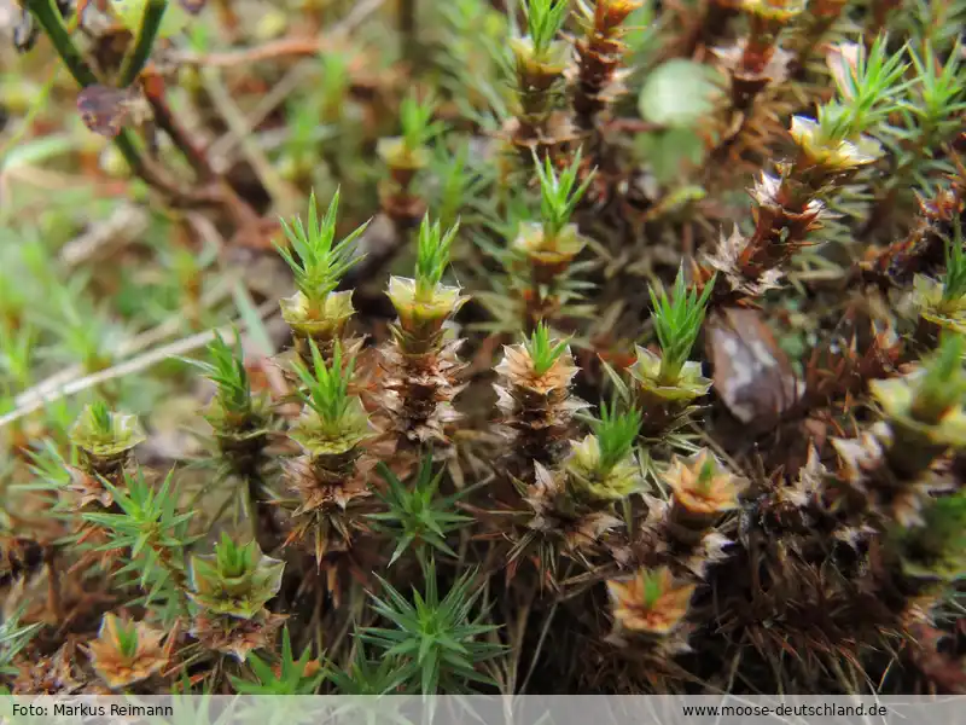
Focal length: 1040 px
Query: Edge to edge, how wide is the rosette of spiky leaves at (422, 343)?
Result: 7 mm
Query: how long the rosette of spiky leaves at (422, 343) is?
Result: 22 mm
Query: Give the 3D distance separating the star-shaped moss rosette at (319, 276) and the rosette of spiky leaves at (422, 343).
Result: 12 mm
